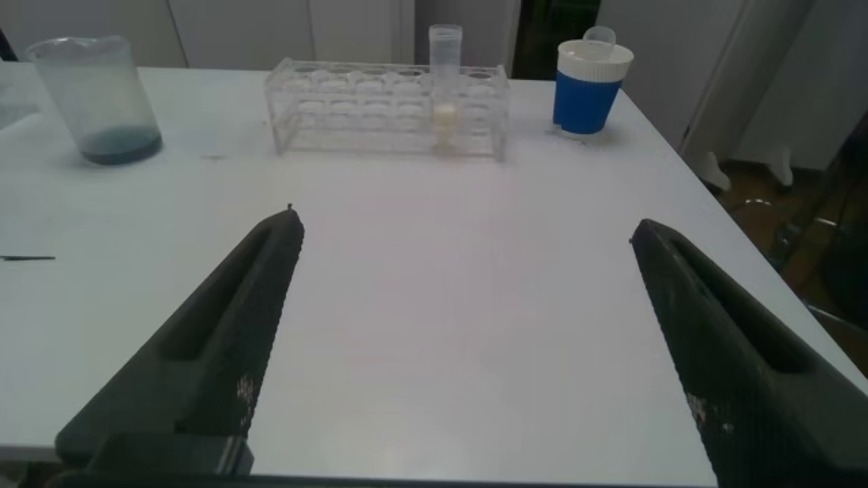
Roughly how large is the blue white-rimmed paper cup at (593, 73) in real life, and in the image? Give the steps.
True size: about 9.5 cm
Edges: (590, 133), (596, 41)
Size in pixels = sqrt((596 - 590)^2 + (133 - 41)^2) = 92 px
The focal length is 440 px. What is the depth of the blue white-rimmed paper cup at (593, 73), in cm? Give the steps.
Distance from the camera = focal length * true size / size in pixels = 440 * 9.5 / 92 = 45.4 cm
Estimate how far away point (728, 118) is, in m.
1.602
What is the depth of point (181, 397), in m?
0.068
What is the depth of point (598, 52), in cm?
45.5
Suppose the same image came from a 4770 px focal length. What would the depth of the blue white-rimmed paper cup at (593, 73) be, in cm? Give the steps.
Distance from the camera = focal length * true size / size in pixels = 4770 * 9.5 / 92 = 492.6 cm
